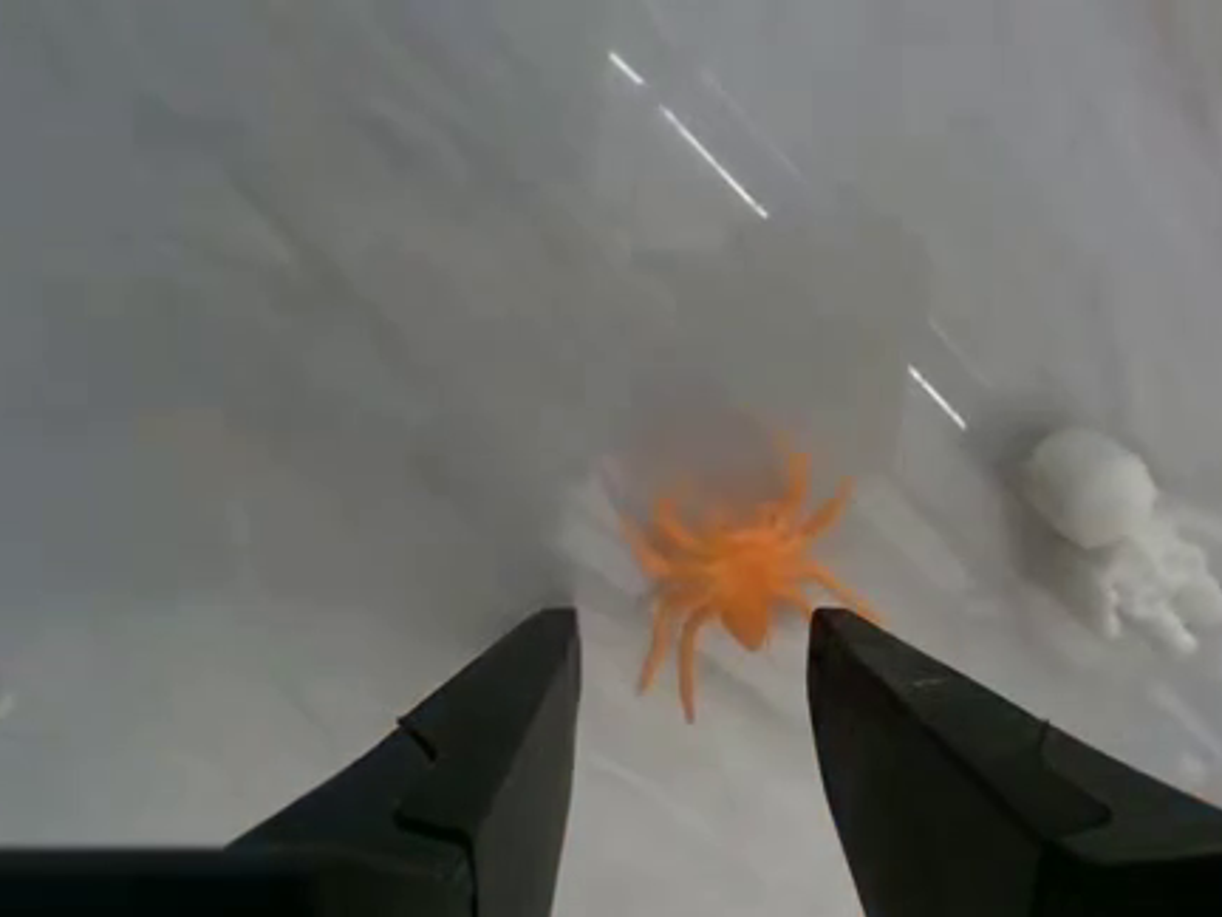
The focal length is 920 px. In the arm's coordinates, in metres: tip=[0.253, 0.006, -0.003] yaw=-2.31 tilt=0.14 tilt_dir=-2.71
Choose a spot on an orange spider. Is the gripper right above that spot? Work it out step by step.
Orange spider: at (736, 575)
Spot straight below the gripper: (706, 638)
Offset right in the image ≈ 0.004 m
Offset up in the image ≈ 0.008 m
Image right, in the arm's axes = (cos(yaw), sin(yaw)) = (cos(-2.31), sin(-2.31)) = (-0.674, -0.739)
Image up, in the arm's axes = (-sin(yaw), cos(yaw)) = (0.739, -0.674)
Move = offset right × image right + offset up × image up = 0.004 × (-0.674, -0.739) + 0.008 × (0.739, -0.674) = (0.003, -0.008) m
Goal = tip + move = (0.253, 0.006) + (0.003, -0.008) = (0.256, -0.002) m
Distance to move = √(0.003² + (-0.008)²) = 0.009 m
Lined up (within 0.02 m)? 0.009 < 0.02, so yes
